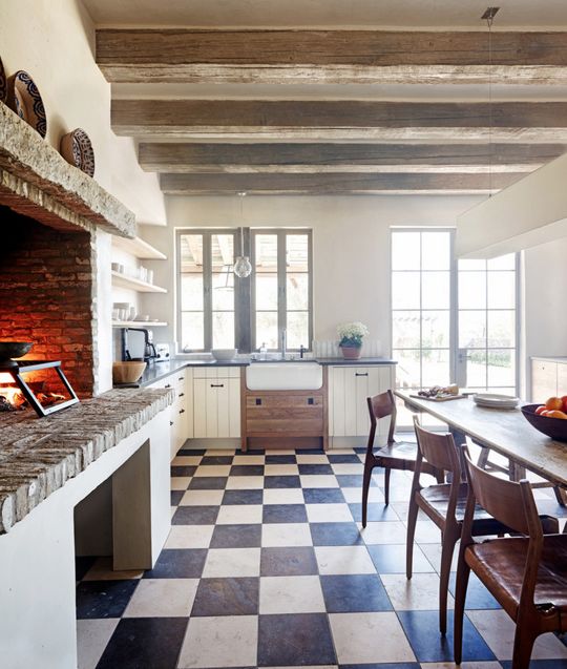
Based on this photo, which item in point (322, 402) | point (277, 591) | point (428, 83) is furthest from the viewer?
point (322, 402)

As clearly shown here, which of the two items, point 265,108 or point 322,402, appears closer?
point 265,108

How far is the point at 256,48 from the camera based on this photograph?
2.36 m

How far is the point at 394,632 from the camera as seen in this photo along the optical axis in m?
1.71

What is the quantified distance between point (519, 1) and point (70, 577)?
3.42m

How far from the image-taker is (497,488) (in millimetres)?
1297

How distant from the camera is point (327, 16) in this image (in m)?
2.29

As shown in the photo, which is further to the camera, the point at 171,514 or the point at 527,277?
the point at 527,277

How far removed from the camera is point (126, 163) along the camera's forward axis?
11.0ft

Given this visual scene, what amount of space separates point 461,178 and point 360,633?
428 centimetres

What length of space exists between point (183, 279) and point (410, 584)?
395 cm

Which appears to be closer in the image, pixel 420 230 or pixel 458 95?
pixel 458 95

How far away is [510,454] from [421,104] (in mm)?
2646

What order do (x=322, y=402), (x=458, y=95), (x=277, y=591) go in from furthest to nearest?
1. (x=322, y=402)
2. (x=458, y=95)
3. (x=277, y=591)

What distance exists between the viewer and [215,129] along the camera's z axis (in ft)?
10.1

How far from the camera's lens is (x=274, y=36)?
92.6 inches

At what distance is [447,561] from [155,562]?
5.03ft

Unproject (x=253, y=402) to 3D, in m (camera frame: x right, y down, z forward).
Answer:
(-0.31, 0.71, 4.17)

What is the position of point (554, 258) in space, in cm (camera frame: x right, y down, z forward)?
(320, -89, 476)

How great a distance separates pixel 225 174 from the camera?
434 cm

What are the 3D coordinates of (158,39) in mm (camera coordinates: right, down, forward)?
(-735, -1729, 2361)

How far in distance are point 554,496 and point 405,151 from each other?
10.3 ft

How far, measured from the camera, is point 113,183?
10.2ft
